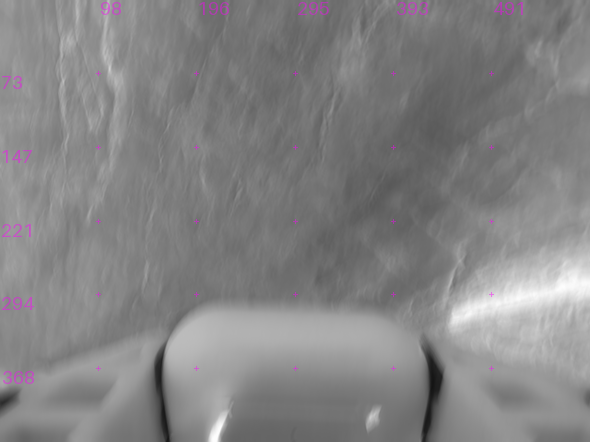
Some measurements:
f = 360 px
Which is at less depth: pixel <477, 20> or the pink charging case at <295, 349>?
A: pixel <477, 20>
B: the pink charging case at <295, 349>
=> B
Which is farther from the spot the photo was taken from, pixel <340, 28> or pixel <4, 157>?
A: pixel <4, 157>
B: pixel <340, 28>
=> A
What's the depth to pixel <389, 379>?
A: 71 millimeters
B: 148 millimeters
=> A
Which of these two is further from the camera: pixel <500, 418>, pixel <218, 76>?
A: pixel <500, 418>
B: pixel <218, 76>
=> B
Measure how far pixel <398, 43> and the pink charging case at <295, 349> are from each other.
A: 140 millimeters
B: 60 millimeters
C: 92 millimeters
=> C
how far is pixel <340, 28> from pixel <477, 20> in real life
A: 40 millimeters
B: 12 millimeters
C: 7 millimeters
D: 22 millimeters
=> A
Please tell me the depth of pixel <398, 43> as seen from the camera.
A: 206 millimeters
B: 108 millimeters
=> B
